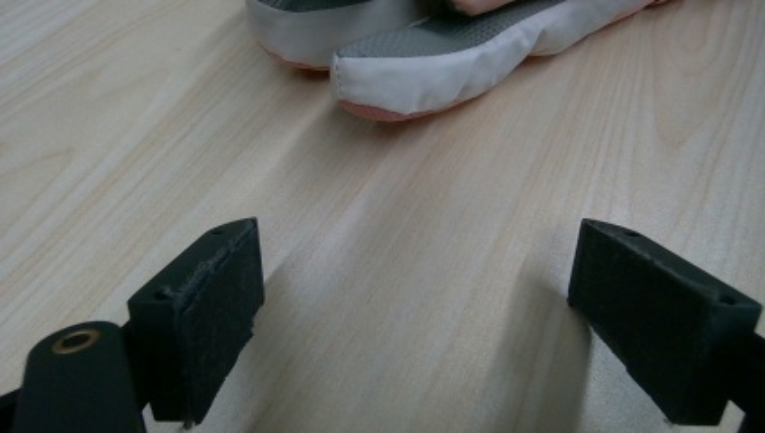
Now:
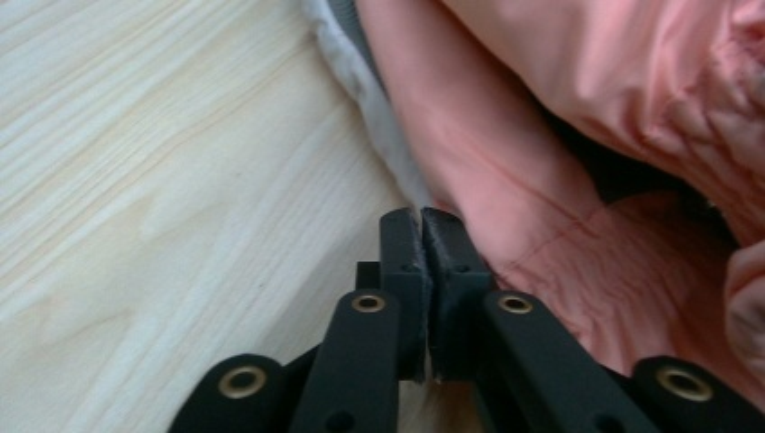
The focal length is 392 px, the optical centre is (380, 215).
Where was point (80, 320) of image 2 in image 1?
[27, 157]
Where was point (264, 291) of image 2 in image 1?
[194, 130]
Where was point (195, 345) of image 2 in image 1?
[128, 171]
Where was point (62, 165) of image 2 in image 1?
[22, 50]
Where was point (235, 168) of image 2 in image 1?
[176, 45]
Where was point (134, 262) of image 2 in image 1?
[80, 115]
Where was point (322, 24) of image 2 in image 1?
out of view
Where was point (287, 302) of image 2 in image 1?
[214, 137]
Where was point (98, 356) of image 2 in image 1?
[41, 182]
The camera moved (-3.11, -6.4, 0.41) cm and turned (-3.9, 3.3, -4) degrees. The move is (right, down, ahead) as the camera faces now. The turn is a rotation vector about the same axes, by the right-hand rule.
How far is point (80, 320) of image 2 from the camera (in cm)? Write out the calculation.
Same point in image 1: (27, 157)
Lens distortion: small
Without the rotation = (27, 157) rotated by (3.9, -3.3, 4) degrees = (-16, 98)
Parallax in y = 98 - 320 = -222 px
Pixels from centre = 98 - 215 = -117 px
Depth = (focal length × move down - pixels from centre × move ahead) / parallax = (392 × (-6.4) - (-117) × 0.41) / (-222) = (-2508.8 - (-47.97)) / (-222) = -2460.83 / (-222) = 11.1 cm
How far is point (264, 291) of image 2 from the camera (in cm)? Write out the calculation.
Same point in image 1: (194, 130)
Lens distortion: small
Without the rotation = (194, 130) rotated by (3.9, -3.3, 4) degrees = (169, 84)
Parallax in y = 84 - 291 = -207 px
Pixels from centre = 84 - 215 = -131 px
Depth = (focal length × move down - pixels from centre × move ahead) / parallax = (392 × (-6.4) - (-131) × 0.41) / (-207) = (-2508.8 - (-53.71)) / (-207) = -2455.09 / (-207) = 11.9 cm
